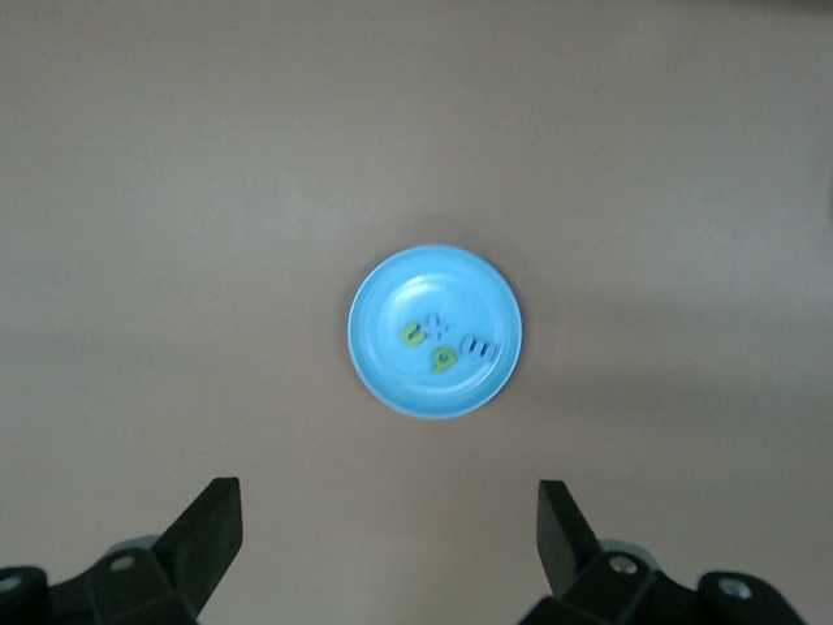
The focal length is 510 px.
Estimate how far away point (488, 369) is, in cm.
59.4
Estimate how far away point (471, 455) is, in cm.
61.7
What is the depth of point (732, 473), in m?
0.60
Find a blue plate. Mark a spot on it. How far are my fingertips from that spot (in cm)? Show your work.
Where the fingertips would meet: at (388, 508), depth ≈ 16.4 cm
Blue plate: at (435, 280), depth ≈ 59.2 cm
Forward = object depth - fingertip depth = 59.2 - 16.4 = 42.8 cm
Right of the fingertips ≈ 2.8 cm
Down from the fingertips ≈ -10.6 cm
Distance = sqrt(forward^2 + right^2 + down^2) = sqrt(42.8^2 + 2.8^2 + (-10.6)^2) = 44.2 cm
